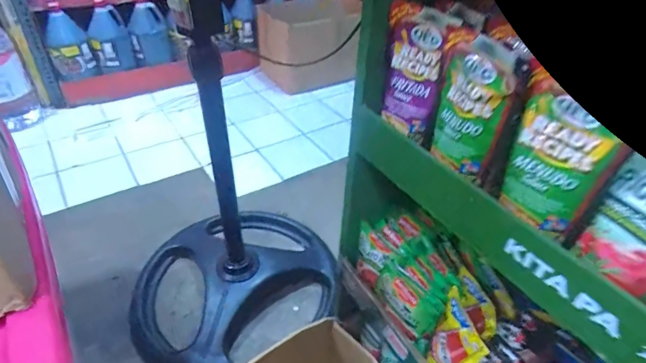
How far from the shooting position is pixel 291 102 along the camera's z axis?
1.681 m

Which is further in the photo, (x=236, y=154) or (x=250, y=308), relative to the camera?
(x=236, y=154)

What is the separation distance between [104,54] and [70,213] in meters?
0.792

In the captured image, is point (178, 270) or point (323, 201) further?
point (323, 201)

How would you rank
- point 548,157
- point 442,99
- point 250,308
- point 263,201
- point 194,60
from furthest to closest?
1. point 263,201
2. point 250,308
3. point 194,60
4. point 442,99
5. point 548,157

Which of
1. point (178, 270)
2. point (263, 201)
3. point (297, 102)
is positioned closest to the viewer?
point (178, 270)

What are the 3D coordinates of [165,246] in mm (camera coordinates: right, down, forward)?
(-407, 169, 1055)

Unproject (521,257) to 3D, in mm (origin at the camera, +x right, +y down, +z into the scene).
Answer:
(173, 66, 351)

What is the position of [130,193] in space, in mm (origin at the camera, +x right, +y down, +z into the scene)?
(-567, 35, 1201)

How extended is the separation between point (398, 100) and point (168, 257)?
810 mm

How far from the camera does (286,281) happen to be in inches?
38.35

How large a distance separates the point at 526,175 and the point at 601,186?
2.14 inches

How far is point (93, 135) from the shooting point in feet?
5.086

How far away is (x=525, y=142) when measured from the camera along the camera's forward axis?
33.2cm

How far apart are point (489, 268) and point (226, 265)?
0.601 meters

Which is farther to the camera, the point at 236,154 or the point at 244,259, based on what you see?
the point at 236,154

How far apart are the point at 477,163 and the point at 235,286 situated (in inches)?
26.64

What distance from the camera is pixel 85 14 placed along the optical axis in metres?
1.625

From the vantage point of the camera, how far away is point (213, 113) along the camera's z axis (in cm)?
68.9

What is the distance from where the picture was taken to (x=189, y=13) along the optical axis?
57.0 centimetres

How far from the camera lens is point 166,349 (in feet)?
2.855

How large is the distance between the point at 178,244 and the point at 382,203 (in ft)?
2.193

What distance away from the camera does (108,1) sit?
154.3 centimetres
